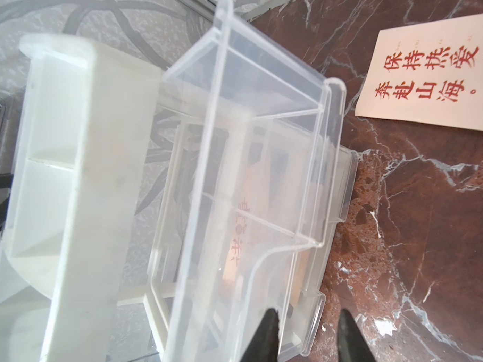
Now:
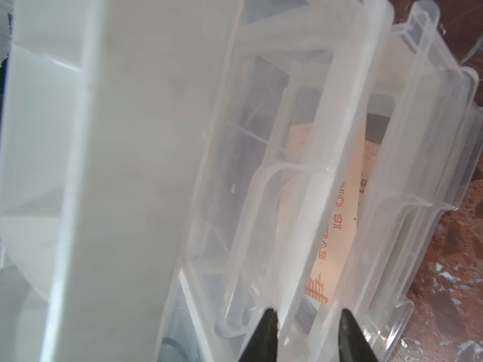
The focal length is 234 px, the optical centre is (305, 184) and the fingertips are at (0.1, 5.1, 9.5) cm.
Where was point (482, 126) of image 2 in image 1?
[354, 161]
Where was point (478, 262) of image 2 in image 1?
[359, 256]
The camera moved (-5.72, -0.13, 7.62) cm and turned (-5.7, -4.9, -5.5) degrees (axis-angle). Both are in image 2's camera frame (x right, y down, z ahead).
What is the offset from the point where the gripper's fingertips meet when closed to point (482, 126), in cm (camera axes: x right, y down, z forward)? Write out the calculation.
In image 1: (354, 161)
Lens distortion: small
Without the rotation = (354, 161) rotated by (5.7, 4.9, 5.5) degrees = (379, 142)
Disparity in x = 379 - 482 = -103 px
Pixels from centre = 379 - 305 = 74 px
Depth = (focal length × move right - pixels from centre × move ahead) / disparity = (234 × (-5.72) - 74 × 7.62) / (-103) = (-1338.48 - 563.88) / (-103) = -1902.36 / (-103) = 18.5 cm
Right of the camera ≈ 14.1 cm
Down from the camera ≈ -4.3 cm
From the fingertips = (right, down, depth) - fingertips = (14.1, -4.3, 18.5) - (0.1, 5.1, 9.5) = (14.0, -9.4, 9.0) cm
Would the fingertips close on that exact spot? no
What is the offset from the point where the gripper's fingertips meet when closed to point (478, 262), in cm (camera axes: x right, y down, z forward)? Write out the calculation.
In image 1: (359, 256)
Lens distortion: small
Without the rotation = (359, 256) rotated by (5.7, 4.9, 5.5) degrees = (373, 238)
Disparity in x = 373 - 478 = -105 px
Pixels from centre = 373 - 305 = 68 px
Depth = (focal length × move right - pixels from centre × move ahead) / disparity = (234 × (-5.72) - 68 × 7.62) / (-105) = (-1338.48 - 518.16) / (-105) = -1856.64 / (-105) = 17.7 cm
Right of the camera ≈ 13.1 cm
Down from the camera ≈ 5.5 cm
From the fingertips = (right, down, depth) - fingertips = (13.1, 5.5, 17.7) - (0.1, 5.1, 9.5) = (13.0, 0.4, 8.2) cm
Would the fingertips close on that exact spot? no
